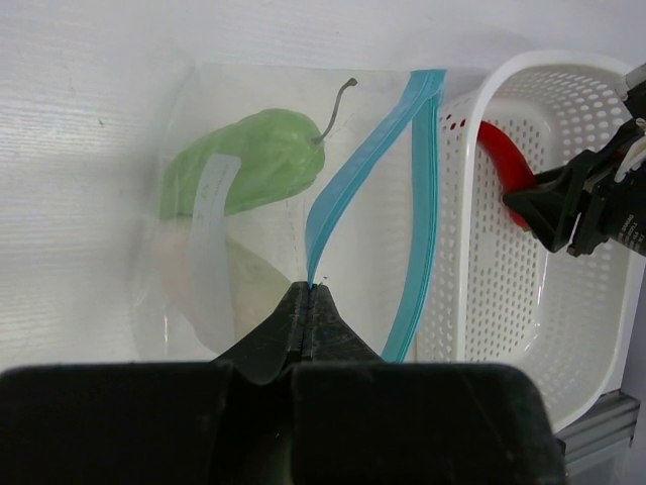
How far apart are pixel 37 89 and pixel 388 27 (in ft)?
0.84

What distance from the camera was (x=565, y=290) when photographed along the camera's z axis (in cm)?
45.8

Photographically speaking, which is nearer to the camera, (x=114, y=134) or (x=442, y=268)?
(x=114, y=134)

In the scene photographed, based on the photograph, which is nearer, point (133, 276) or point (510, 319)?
point (133, 276)

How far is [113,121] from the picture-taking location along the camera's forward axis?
0.822ft

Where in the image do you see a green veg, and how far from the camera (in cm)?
[253,156], 28.8 cm

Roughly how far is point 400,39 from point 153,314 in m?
0.29

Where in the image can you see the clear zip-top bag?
[373,254]

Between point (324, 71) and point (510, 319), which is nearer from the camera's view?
point (324, 71)

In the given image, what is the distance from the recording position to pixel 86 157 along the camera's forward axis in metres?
0.25

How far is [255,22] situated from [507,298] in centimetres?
37.9

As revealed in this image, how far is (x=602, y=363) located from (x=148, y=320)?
459 mm

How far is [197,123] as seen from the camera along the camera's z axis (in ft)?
0.90

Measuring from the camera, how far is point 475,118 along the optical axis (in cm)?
27.4

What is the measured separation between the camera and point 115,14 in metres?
0.24

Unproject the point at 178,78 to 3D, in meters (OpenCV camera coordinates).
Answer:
(-0.099, -0.114, 0.262)

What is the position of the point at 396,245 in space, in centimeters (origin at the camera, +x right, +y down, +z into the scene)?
(6.6, -0.3, 37.0)

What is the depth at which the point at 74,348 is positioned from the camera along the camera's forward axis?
0.27 metres

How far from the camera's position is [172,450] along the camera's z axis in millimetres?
30
